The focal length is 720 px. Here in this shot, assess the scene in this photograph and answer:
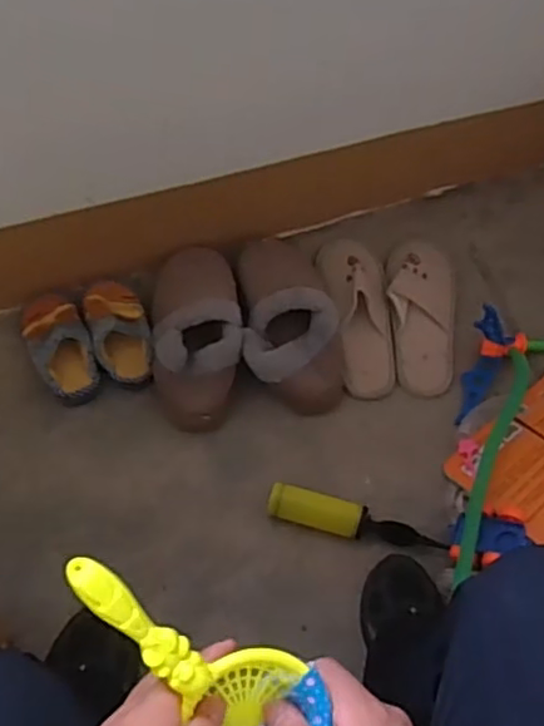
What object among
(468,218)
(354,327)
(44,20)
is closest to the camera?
(44,20)

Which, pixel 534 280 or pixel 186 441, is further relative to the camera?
pixel 534 280

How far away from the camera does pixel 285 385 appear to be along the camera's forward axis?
97.6 cm

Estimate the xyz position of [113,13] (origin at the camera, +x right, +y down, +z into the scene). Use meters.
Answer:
(-0.180, -0.398, 0.866)

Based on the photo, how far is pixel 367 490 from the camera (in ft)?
3.140

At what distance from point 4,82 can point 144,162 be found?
18.2 cm

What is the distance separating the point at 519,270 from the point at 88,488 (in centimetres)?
73.7

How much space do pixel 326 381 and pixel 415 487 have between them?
0.616ft

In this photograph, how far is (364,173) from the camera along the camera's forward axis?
3.675ft

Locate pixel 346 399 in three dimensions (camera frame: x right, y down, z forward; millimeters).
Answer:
(106, 52, 1020)

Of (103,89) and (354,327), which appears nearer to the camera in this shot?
(103,89)

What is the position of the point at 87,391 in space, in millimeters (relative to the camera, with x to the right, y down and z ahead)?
(-249, 40, 989)

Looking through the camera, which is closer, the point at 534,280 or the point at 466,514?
the point at 466,514

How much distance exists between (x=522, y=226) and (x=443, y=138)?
193 millimetres

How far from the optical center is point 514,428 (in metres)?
0.980

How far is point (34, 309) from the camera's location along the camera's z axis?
40.71 inches

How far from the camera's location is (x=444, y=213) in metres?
1.183

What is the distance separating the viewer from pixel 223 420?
3.204ft

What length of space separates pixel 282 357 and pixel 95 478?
29.2 cm

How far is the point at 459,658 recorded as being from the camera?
0.427m

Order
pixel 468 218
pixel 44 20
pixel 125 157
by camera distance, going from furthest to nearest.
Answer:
pixel 468 218, pixel 125 157, pixel 44 20

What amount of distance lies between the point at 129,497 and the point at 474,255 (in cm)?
66.3

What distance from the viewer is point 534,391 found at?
1023 millimetres
